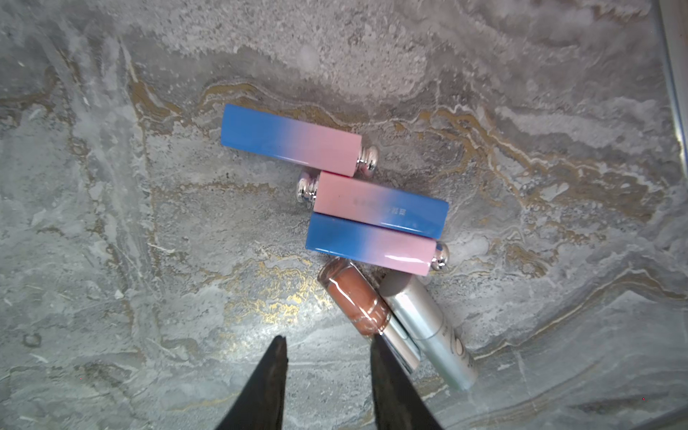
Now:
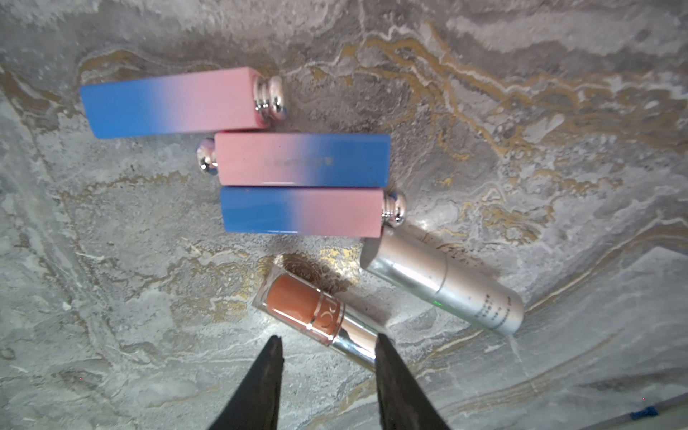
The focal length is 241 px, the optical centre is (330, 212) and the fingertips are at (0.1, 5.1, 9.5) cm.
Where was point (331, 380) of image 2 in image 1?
[361, 390]
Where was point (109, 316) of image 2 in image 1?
[160, 308]
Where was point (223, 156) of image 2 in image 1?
[322, 190]
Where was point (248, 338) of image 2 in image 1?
[293, 342]
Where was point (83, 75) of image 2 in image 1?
[208, 96]
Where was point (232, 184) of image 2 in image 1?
[323, 213]
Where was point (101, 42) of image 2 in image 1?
[232, 75]
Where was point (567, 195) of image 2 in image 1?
[568, 243]
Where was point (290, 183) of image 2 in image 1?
[370, 221]
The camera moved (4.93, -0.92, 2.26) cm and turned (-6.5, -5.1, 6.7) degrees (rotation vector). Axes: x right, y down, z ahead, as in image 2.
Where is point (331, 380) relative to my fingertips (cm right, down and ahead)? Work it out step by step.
Match in image 1: (361, 390)
Lens distortion: small
With the camera's turn undone = (361, 390) rotated by (6.5, 5.1, -6.7) degrees = (398, 348)
Parallax in x = 398 - 331 = 67 px
Pixels from centre = 398 - 330 = 68 px
Depth = (focal length · move right - pixels from centre · move ahead) / parallax = (241 · 4.93 - 68 · 2.26) / 67 = (1188.13 - 153.68) / 67 = 1034.45 / 67 = 15.4 cm
Right of the camera ≈ 0.1 cm
Down from the camera ≈ 10.1 cm
Offset = (right, down, depth) - fingertips = (0.1, 10.1, 15.4) - (0.1, 5.1, 9.5) = (0.0, 5.0, 5.9) cm
Would the fingertips close on that exact spot? no
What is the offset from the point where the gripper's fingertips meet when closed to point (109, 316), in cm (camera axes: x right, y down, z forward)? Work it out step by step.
Match in image 1: (160, 308)
Lens distortion: small
With the camera's turn undone = (160, 308) rotated by (6.5, 5.1, -6.7) degrees = (206, 289)
Parallax in x = 206 - 109 = 97 px
Pixels from centre = 206 - 330 = -124 px
Depth = (focal length · move right - pixels from centre · move ahead) / parallax = (241 · 4.93 - (-124) · 2.26) / 97 = (1188.13 - (-280.24)) / 97 = 1468.37 / 97 = 15.1 cm
Right of the camera ≈ -13.9 cm
Down from the camera ≈ 6.2 cm
Offset = (right, down, depth) - fingertips = (-13.9, 6.2, 15.1) - (0.1, 5.1, 9.5) = (-14.0, 1.1, 5.6) cm
Would the fingertips close on that exact spot? no
